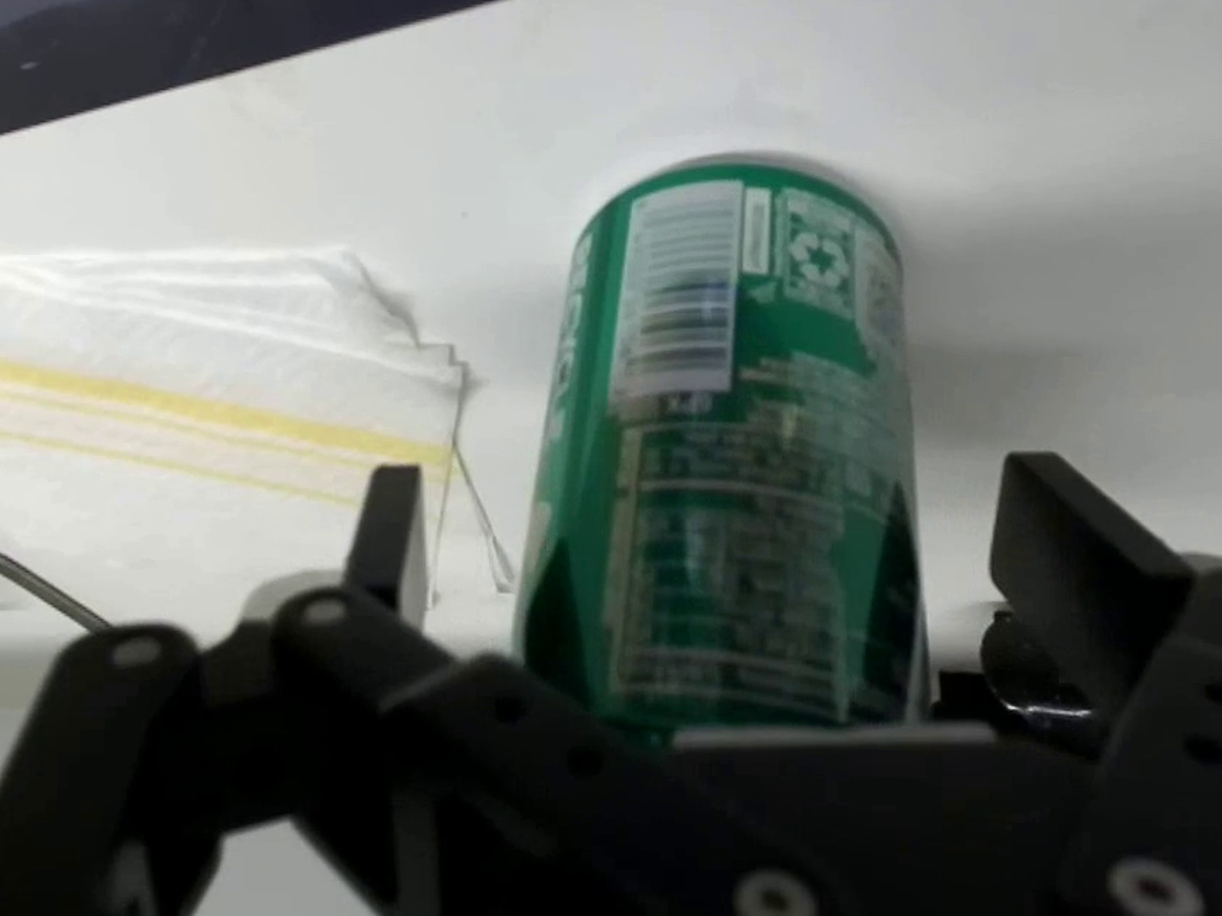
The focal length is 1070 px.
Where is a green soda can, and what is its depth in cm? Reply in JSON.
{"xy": [733, 421], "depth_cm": 14.3}
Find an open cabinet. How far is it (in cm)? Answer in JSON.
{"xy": [1141, 160], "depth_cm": 15.4}
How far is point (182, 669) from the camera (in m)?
0.11
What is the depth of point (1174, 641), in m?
0.10
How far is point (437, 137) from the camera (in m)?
0.17
